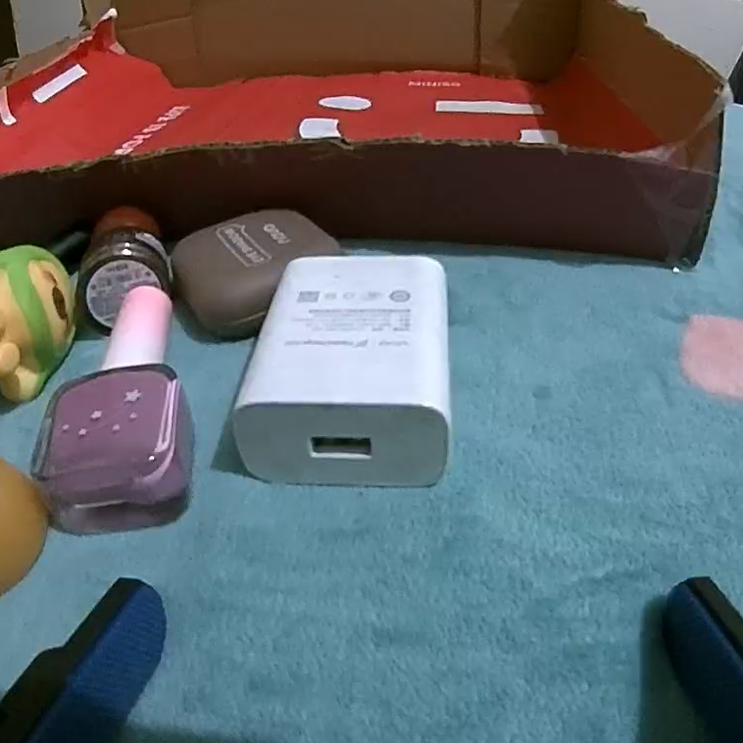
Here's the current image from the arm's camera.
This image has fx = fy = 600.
the white charger block width: 1.7 in
closest to lens, the cardboard box or the white charger block: the white charger block
